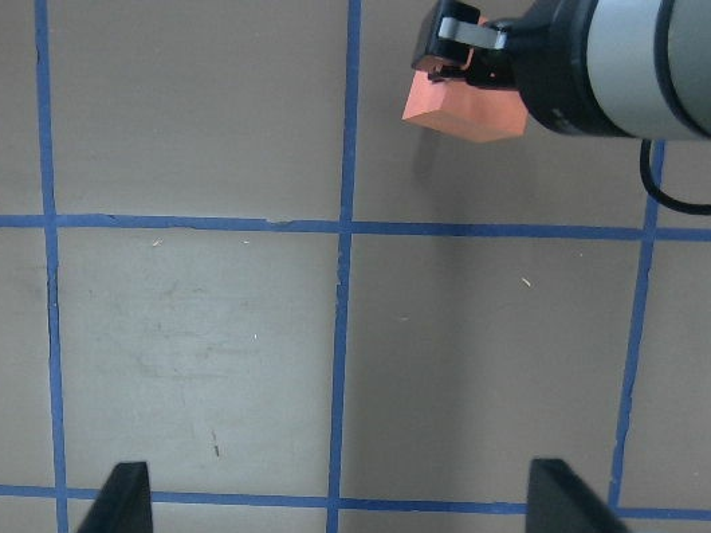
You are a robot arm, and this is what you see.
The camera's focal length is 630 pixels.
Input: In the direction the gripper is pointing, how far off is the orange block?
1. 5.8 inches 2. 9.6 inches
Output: 2. 9.6 inches
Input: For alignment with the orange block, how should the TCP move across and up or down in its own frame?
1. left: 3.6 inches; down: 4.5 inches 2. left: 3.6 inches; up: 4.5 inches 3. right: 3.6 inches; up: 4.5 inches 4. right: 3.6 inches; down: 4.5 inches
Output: 3. right: 3.6 inches; up: 4.5 inches
